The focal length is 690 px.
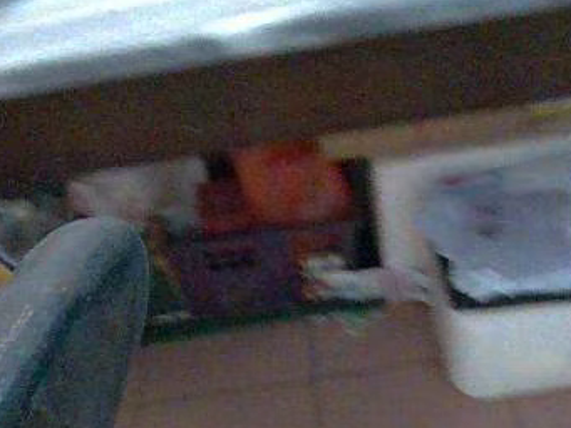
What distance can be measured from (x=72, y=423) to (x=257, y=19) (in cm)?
30.4

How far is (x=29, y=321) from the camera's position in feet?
0.230

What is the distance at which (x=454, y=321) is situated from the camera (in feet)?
2.784

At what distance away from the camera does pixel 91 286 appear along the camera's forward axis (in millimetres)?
79

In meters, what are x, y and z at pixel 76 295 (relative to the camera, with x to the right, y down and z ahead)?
(-0.023, 0.009, 0.076)

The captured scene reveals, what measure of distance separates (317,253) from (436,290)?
22.0 cm

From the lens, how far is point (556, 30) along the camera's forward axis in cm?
35.1

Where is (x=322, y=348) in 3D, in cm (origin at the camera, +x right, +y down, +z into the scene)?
(6.0, 21.4, 108.4)

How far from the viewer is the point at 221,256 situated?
41.71 inches

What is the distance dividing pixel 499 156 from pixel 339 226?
10.11 inches

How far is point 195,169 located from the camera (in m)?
1.092

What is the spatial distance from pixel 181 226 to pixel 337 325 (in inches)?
11.75

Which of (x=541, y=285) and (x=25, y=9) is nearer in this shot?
(x=25, y=9)

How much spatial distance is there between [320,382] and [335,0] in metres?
0.775

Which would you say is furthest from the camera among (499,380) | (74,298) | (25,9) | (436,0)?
(499,380)

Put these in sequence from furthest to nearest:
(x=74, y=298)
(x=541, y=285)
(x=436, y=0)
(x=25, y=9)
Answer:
(x=541, y=285) > (x=25, y=9) > (x=436, y=0) > (x=74, y=298)

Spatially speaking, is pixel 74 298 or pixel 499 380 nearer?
pixel 74 298

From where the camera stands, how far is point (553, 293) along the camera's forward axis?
2.598ft

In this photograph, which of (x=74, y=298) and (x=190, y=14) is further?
(x=190, y=14)

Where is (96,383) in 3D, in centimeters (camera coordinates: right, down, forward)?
(-2.2, 2.0, 8.0)

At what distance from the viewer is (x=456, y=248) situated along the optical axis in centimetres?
83.9

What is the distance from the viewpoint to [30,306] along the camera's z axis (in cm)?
7.2

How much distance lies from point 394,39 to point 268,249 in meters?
0.726
